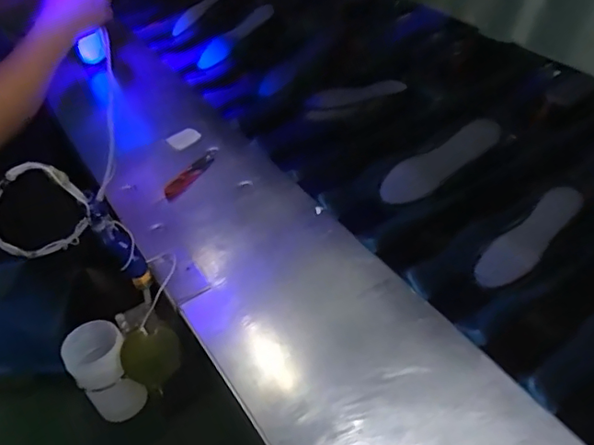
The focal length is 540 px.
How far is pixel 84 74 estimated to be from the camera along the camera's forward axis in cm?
102.4

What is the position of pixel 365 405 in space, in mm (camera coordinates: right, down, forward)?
(67, 179, 527)

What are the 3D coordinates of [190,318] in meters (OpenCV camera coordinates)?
(-0.121, 0.110, 0.617)

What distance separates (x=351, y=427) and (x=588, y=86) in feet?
2.31

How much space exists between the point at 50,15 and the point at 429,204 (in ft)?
2.09

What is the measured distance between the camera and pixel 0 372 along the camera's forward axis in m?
1.23

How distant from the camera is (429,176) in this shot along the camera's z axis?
2.605 ft

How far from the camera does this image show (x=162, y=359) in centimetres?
64.5

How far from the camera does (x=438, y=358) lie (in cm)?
55.9

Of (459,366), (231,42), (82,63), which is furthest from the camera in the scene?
(231,42)

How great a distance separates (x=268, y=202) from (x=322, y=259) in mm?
131

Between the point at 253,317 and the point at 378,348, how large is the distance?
14.4cm

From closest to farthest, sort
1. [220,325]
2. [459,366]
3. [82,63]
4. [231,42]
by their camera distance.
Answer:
[459,366] → [220,325] → [82,63] → [231,42]

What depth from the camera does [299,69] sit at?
3.412 ft

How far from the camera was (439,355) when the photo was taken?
562mm

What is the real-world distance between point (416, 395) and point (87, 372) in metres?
0.38

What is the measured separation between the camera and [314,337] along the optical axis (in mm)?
592

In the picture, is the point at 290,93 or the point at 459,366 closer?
the point at 459,366

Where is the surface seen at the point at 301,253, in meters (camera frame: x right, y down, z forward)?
(0.005, 0.039, 0.680)

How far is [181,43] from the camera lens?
1.24 m

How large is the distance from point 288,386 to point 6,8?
102.0 centimetres

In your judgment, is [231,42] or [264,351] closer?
[264,351]

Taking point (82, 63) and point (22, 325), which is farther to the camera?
point (22, 325)
